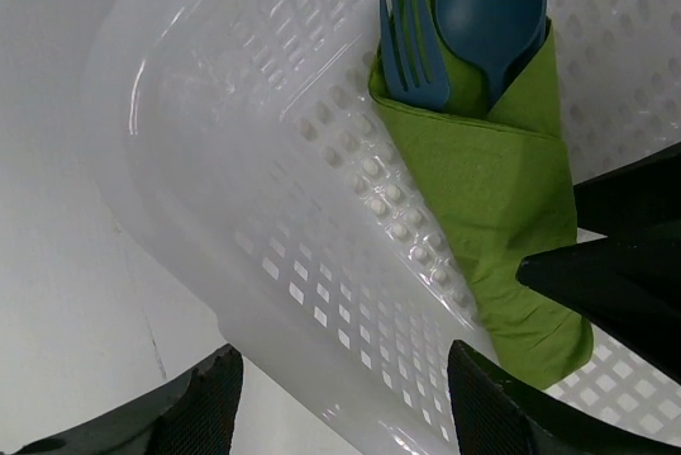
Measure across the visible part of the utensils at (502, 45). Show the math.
True size ≈ 3.5 cm
Edges: (447, 45), (539, 45)
Apparent size = 539 - 447 = 92 px
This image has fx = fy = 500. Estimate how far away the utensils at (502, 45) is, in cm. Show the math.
Depth = focal length * true size / apparent size = 500 * 3.5 / 92 = 19.0 cm
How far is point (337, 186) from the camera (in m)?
0.216
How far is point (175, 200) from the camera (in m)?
0.117
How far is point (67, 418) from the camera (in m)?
0.244
